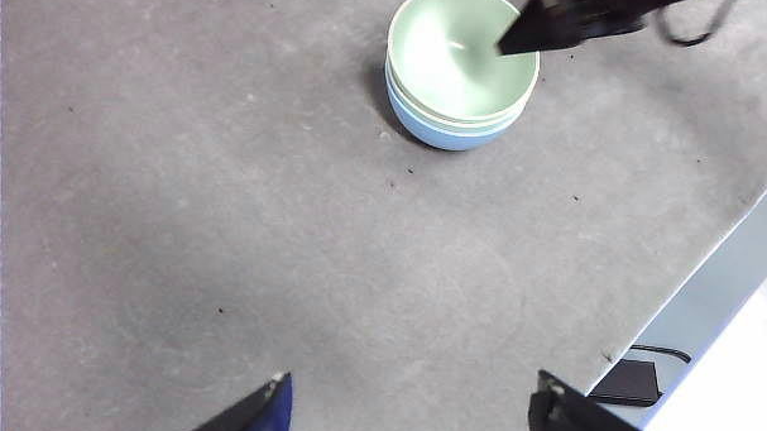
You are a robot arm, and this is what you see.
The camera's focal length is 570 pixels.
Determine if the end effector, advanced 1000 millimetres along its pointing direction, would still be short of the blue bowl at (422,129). no
